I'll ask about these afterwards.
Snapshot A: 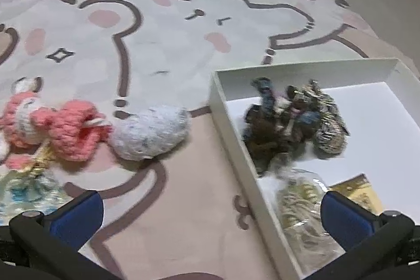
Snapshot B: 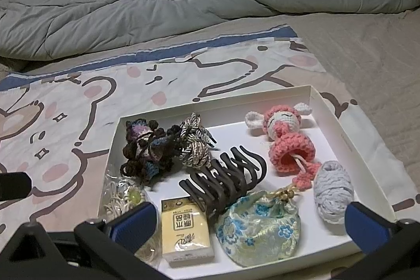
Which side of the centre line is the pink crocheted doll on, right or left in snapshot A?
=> left
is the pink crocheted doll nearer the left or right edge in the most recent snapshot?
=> right
